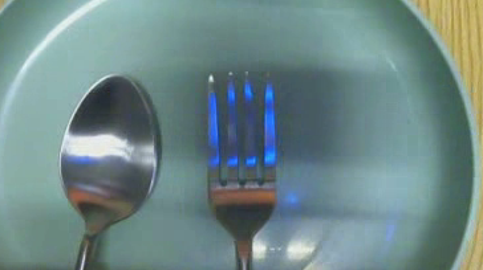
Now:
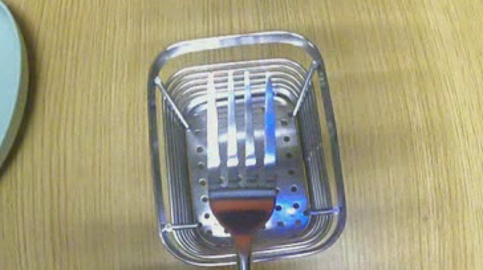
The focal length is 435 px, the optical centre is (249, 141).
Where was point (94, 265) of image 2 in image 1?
out of view
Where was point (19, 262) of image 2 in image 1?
out of view
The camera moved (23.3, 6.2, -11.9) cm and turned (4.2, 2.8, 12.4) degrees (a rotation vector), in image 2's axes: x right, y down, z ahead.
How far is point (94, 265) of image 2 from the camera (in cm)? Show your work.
Match in image 1: out of view, so can't triangulate
Depth by eye ≈ 26.9 cm
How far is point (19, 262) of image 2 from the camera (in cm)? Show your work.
Match in image 1: out of view, so can't triangulate
Depth by eye ≈ 27.1 cm
